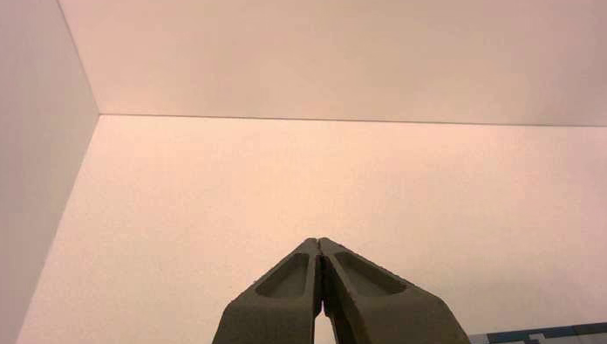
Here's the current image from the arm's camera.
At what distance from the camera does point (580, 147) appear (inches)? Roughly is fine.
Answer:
28 inches
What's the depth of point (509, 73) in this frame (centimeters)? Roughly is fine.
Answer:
63 centimeters
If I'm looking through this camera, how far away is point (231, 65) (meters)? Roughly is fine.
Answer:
0.58 meters
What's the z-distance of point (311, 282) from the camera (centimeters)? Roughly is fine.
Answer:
10 centimeters
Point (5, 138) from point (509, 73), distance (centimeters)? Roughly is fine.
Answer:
71 centimeters
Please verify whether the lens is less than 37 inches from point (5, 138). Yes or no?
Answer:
Yes
